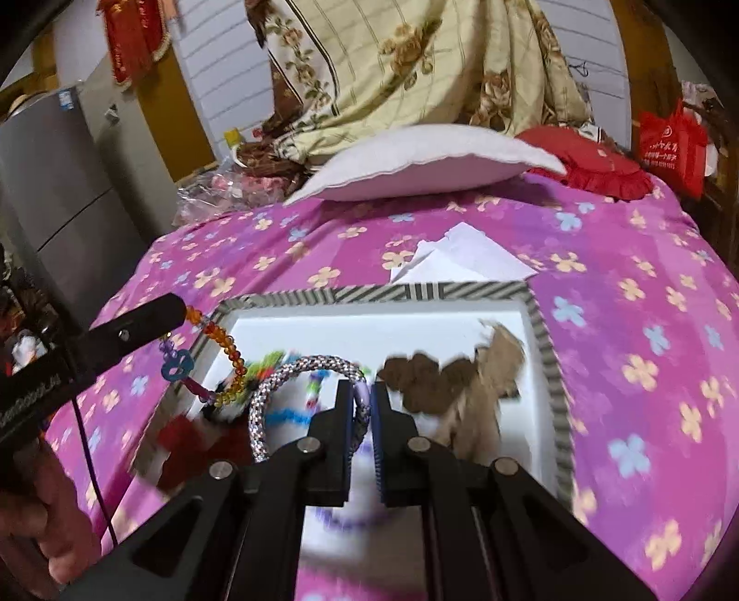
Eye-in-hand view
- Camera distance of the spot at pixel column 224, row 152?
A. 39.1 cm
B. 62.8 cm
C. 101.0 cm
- C. 101.0 cm
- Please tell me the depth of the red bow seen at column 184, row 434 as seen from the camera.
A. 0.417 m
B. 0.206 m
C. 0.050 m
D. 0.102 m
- B. 0.206 m
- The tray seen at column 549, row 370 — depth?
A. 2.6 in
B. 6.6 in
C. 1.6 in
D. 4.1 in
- B. 6.6 in
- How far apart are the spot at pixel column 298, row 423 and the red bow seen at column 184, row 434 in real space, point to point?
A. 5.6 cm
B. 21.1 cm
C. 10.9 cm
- C. 10.9 cm
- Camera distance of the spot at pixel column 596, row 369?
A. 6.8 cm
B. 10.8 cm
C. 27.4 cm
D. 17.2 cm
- D. 17.2 cm
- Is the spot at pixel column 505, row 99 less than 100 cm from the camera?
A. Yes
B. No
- A. Yes
